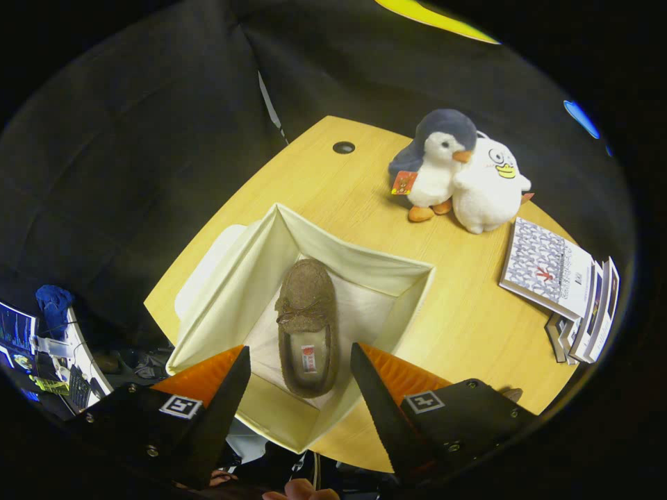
Looking at this photo, what's the depth of the lid at pixel (210, 263)?
37.9 cm.
Estimate depth: pixel (276, 332).
31.9 cm.
Which has more distance from the camera: the storage box at pixel (237, 277) or the wooden table at pixel (460, 327)?
The wooden table.
ok so pixel (312, 167) and pixel (445, 225), which one is further away from the camera in this shot
Pixel (312, 167).
i need the depth for pixel (445, 114)
24.1 cm.
